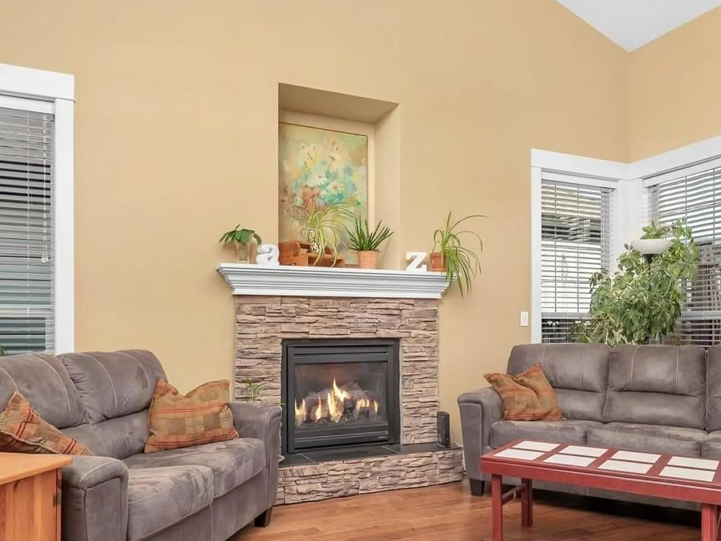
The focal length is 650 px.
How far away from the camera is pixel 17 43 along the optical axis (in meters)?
3.84

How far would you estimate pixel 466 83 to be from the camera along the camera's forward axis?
5.10m

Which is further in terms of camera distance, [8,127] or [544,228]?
[544,228]

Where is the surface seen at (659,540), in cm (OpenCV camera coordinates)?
(149, 134, 308)

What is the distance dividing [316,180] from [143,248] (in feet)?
4.63

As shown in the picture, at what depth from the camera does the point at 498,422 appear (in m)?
4.03

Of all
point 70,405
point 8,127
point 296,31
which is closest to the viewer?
point 70,405

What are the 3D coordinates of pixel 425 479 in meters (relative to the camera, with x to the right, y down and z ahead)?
(0.43, 1.38, 4.19)

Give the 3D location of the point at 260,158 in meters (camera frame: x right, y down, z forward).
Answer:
(-0.65, -0.72, 4.41)

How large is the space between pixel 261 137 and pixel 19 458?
288 centimetres

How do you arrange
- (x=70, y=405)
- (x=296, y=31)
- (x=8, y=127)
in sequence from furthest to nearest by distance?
(x=296, y=31) → (x=8, y=127) → (x=70, y=405)

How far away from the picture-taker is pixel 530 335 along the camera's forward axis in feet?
16.9

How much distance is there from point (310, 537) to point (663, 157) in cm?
411

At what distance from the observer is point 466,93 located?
16.7 ft

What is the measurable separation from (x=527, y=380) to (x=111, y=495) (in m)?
2.93

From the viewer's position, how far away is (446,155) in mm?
4962

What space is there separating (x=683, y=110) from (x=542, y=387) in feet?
8.56

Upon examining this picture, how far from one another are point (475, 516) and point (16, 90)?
135 inches

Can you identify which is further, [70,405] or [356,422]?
[356,422]

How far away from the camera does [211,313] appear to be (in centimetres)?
418

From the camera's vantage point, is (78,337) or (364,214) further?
(364,214)

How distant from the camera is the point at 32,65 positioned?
386 centimetres

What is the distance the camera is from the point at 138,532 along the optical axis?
7.10 feet
